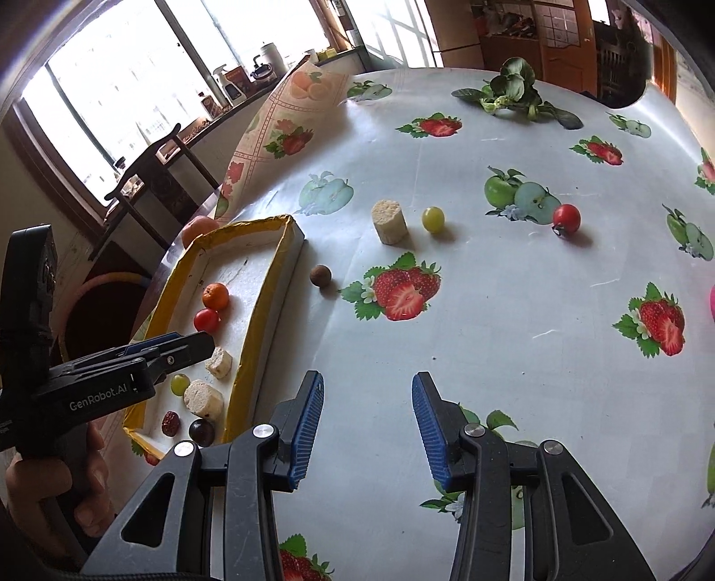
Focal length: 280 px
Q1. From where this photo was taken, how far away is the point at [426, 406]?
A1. Maybe 3.7 in.

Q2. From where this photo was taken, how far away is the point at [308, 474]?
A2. Maybe 7.0 in.

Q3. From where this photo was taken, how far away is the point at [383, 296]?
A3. Maybe 9.7 in.

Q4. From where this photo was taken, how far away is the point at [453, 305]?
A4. Maybe 8.6 in.

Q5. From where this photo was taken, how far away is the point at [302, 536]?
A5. Maybe 5.8 in.

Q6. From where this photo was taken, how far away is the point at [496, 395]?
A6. Maybe 6.6 in.

